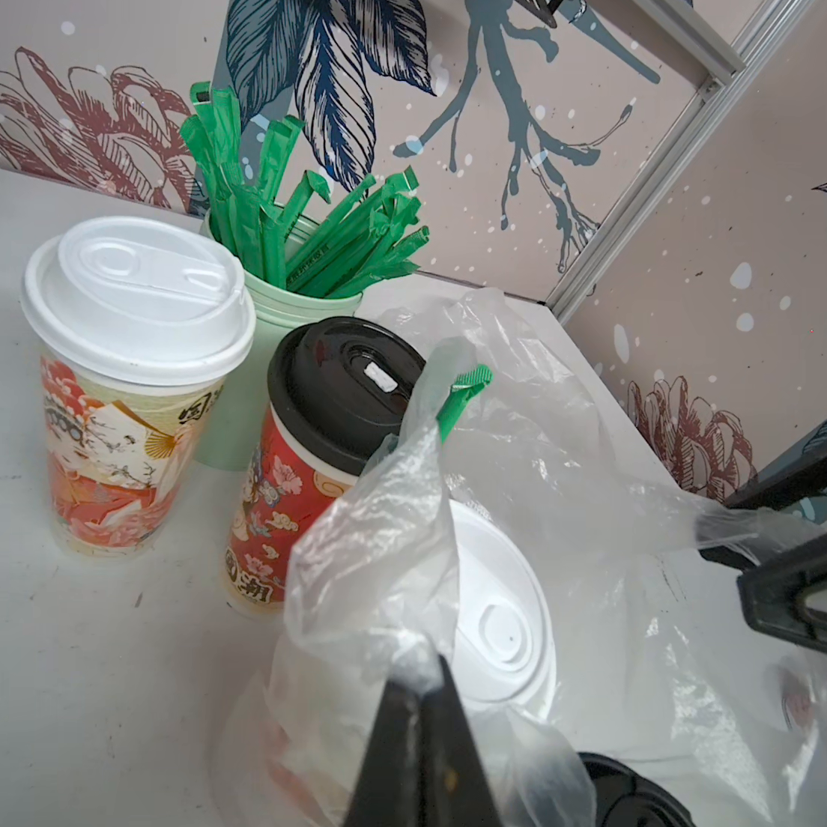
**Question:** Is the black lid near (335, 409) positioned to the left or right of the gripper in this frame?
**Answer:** Left.

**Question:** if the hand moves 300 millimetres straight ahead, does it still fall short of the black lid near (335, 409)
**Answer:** Nope.

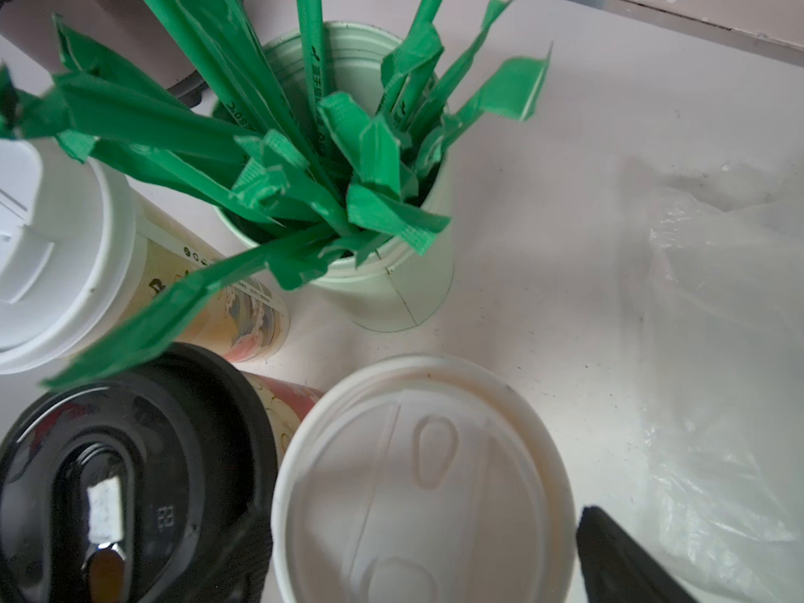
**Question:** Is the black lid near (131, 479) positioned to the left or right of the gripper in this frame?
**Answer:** Left.

